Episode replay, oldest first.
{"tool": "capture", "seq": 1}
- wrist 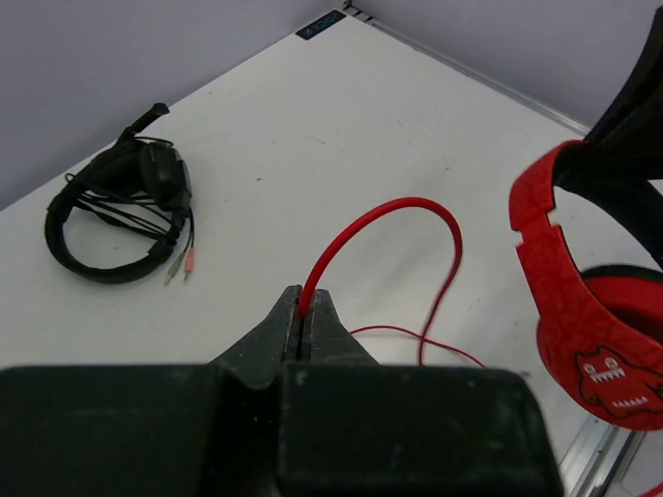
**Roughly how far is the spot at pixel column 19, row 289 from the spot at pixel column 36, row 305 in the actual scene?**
Roughly 3.6 cm.

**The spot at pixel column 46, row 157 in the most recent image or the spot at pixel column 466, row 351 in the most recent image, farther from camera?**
The spot at pixel column 46, row 157 in the most recent image.

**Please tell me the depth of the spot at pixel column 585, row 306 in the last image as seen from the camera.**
Roughly 20.5 cm.

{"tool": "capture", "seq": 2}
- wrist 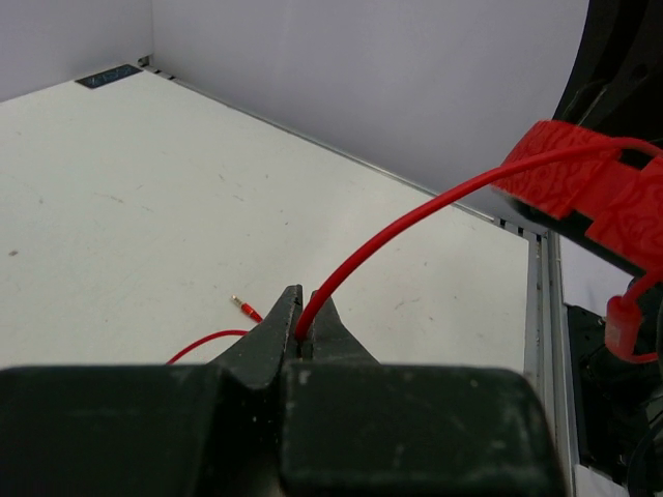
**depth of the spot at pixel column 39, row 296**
Roughly 34.2 cm.

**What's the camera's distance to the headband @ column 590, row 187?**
Roughly 13.1 cm.

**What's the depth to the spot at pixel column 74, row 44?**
Roughly 57.6 cm.

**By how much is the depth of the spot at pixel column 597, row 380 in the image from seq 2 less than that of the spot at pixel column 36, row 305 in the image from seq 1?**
7.3 cm.

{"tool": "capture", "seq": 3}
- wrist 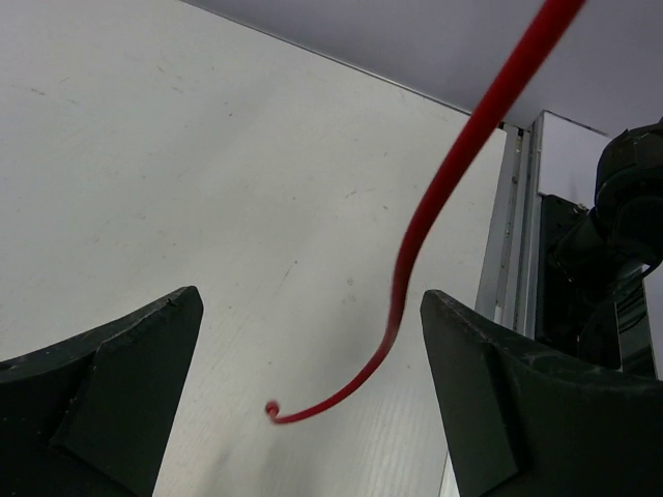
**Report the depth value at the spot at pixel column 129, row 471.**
Roughly 9.9 cm.

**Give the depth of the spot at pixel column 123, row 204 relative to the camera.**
Roughly 34.0 cm.

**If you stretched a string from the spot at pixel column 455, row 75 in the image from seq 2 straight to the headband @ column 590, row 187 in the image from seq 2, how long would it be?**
Roughly 49.9 cm.

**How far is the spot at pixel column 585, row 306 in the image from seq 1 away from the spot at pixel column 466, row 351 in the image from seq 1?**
Roughly 25.8 cm.

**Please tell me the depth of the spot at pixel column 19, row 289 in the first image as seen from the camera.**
Roughly 49.3 cm.

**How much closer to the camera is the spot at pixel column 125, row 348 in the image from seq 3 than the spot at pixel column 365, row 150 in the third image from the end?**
50.2 cm.

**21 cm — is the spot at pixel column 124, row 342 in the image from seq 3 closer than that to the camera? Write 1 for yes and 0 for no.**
1

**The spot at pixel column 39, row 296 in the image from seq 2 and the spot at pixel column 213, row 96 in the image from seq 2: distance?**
Roughly 46.3 cm.

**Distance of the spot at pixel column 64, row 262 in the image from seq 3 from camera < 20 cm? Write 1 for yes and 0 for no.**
0

